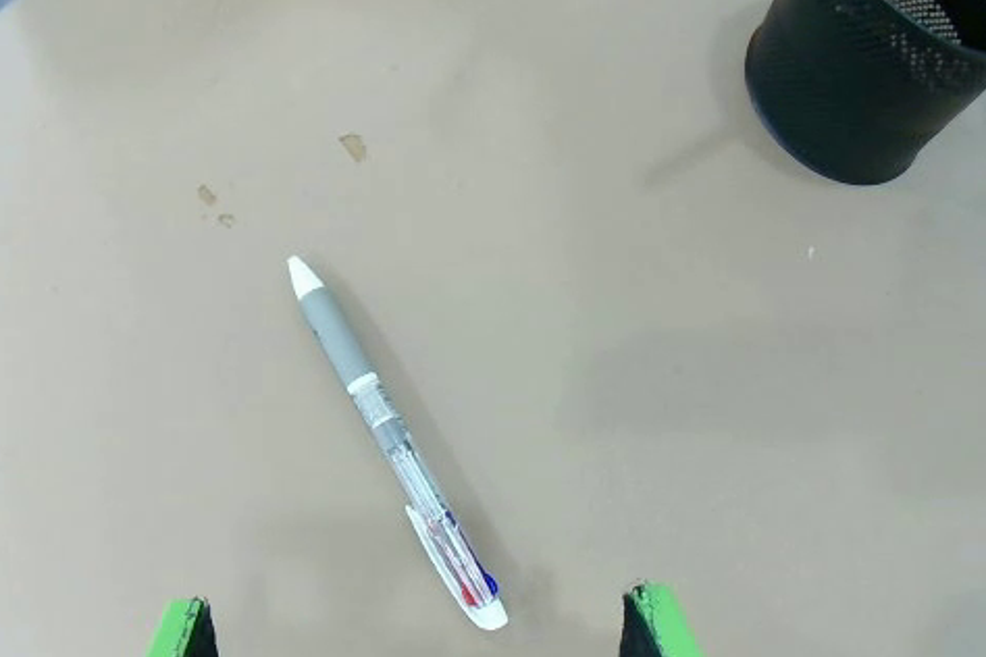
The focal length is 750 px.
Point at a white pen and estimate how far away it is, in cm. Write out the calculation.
Pixel: (398, 441)
Endpoints: (288, 263), (496, 628)
Size in pixels = √((496 - 288)² + (628 - 263)²) = 420 px
Real size ≈ 14.0 cm
Depth = focal length · real size / size in pixels = 750 · 14.0 / 420 = 25.0 cm
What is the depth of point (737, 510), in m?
0.232
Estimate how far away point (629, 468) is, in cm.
23.9
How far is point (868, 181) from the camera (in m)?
0.235
